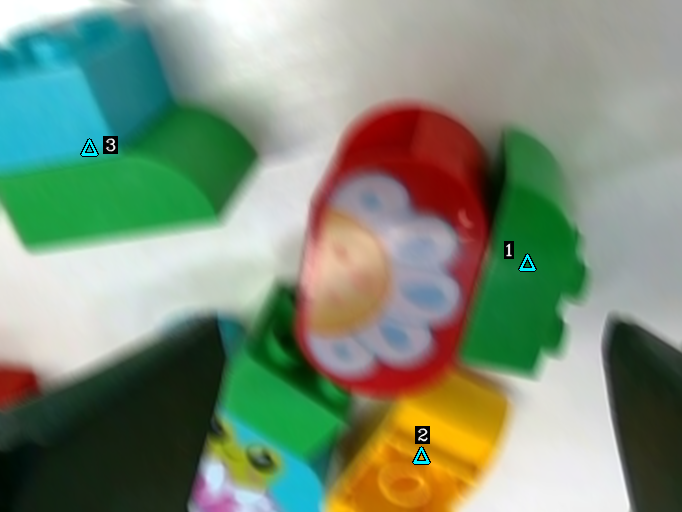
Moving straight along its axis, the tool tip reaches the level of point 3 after 1.2 inches.
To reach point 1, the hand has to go right.
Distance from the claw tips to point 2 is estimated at 2.4 inches.
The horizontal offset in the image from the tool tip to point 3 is 2.6 inches left.
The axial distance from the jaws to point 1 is 0.6 inches.
